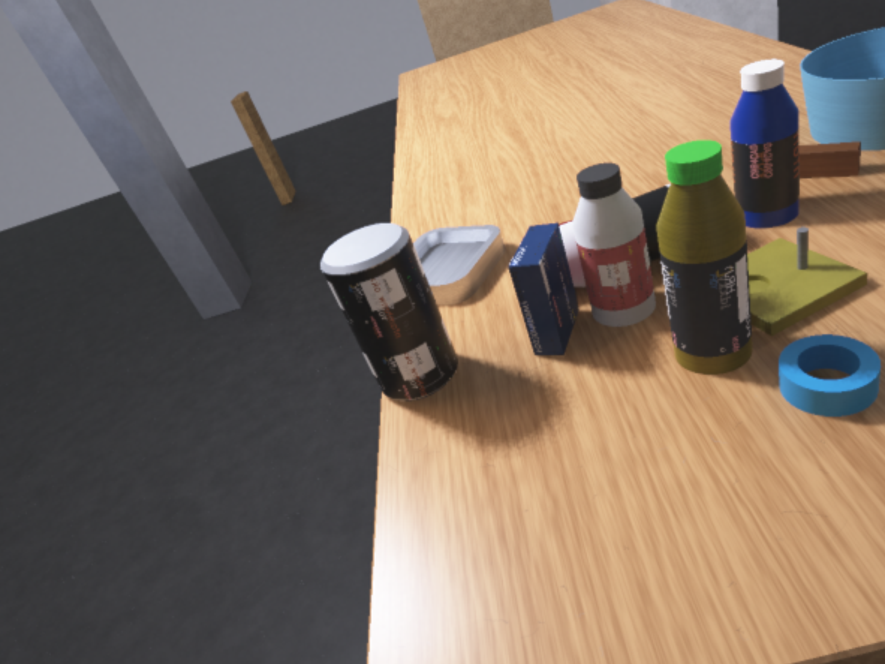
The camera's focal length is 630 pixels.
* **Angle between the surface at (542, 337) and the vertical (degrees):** 0
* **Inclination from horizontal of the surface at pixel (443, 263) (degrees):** 0
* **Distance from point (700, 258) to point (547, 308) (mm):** 119
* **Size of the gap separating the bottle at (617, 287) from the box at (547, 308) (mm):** 11
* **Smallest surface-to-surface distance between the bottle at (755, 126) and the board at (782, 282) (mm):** 35
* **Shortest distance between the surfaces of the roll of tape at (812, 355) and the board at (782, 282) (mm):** 32
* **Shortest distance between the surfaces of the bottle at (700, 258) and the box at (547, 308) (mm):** 80
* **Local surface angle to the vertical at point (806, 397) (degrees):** 0
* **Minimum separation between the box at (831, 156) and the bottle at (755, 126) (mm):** 41
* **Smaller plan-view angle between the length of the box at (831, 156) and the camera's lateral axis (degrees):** 34
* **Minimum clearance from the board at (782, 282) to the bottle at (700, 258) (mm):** 12
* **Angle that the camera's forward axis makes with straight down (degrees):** 58
